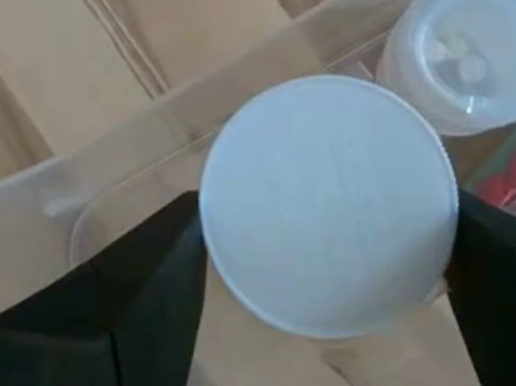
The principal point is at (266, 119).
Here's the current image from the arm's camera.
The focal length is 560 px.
Operator: Please state where the white lid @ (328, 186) is relative to the camera as three numbers (x, y, z) in cm, using axes x right, y up, z backward.
Robot: 0.8, -1.2, -9.4
